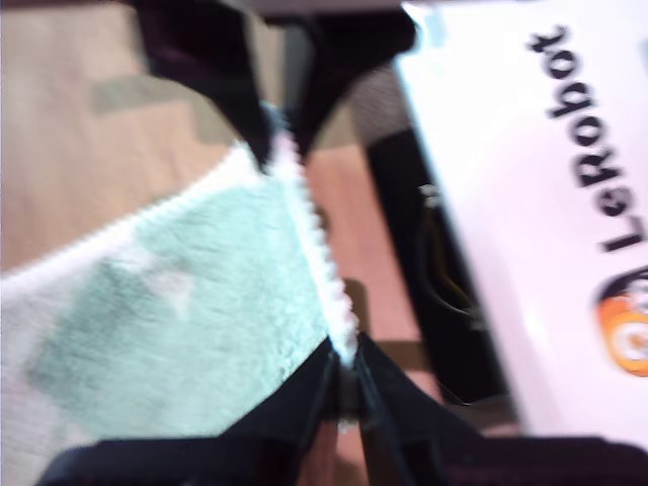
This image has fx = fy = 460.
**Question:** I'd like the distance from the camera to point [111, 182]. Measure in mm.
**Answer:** 241 mm

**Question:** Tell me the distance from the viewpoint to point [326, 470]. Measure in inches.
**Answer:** 4.2 in

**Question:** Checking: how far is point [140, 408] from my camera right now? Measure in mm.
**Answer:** 209 mm

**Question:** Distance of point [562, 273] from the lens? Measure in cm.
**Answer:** 21.6 cm

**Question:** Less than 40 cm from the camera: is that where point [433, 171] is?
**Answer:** Yes

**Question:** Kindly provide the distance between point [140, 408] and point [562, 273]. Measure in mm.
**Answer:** 204 mm

